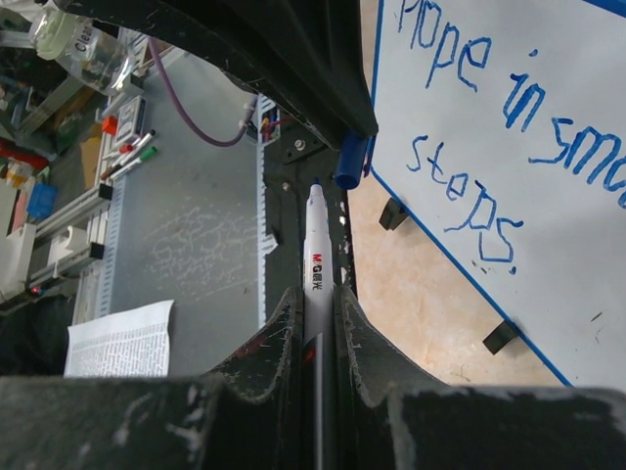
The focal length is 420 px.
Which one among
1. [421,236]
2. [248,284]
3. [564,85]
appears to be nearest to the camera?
[564,85]

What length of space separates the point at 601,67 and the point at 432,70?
120mm

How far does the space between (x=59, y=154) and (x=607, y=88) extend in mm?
4045

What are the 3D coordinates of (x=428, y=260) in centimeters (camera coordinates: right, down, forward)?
(10.7, 2.4, 38.5)

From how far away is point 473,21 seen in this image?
239 millimetres

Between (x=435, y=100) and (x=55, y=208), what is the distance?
144.11 inches

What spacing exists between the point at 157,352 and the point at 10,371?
1.689 ft

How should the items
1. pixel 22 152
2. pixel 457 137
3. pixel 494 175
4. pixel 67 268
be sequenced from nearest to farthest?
pixel 494 175, pixel 457 137, pixel 67 268, pixel 22 152

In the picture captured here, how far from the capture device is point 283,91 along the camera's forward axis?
16.8 centimetres

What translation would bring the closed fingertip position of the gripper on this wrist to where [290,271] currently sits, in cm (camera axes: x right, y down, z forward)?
(-2.9, 2.0, 33.4)

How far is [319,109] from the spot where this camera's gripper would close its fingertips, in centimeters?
8.1

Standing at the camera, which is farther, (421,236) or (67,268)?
(67,268)

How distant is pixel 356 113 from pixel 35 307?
96.5 centimetres

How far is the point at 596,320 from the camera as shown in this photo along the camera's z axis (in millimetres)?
230

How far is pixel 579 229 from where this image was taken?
8.71 inches

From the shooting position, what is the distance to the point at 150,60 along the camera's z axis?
88.0 centimetres

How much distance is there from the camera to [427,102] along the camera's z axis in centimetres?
30.3

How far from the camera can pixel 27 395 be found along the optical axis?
0.035 m

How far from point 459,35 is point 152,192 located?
603mm

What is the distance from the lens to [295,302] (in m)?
0.124

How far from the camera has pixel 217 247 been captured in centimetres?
57.7

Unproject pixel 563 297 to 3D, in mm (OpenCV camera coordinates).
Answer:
(152, 38, 247)

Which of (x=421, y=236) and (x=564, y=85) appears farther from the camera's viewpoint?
(x=421, y=236)

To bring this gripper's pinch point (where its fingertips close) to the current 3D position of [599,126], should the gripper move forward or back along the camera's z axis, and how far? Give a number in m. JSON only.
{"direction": "forward", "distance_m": 0.043}

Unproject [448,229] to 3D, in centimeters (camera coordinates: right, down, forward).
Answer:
(10.9, -0.4, 33.4)

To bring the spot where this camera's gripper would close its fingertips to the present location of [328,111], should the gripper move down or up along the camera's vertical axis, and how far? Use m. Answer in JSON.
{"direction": "up", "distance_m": 0.075}

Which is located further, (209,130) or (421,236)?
(209,130)
